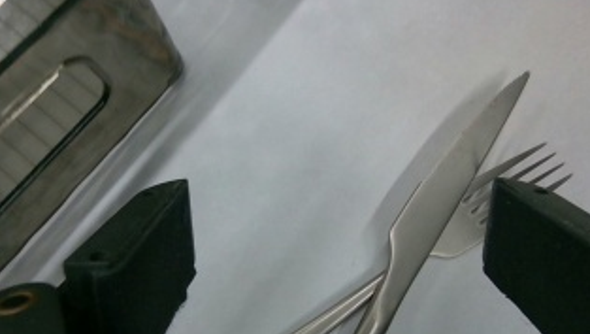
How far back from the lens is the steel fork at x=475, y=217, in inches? 7.0 in.
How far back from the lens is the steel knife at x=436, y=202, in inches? 6.8 in.
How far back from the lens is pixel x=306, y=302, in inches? 6.8 in.
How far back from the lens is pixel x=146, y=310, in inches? 3.0 in.
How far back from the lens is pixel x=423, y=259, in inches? 6.7 in.
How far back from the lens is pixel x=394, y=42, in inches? 7.8 in.
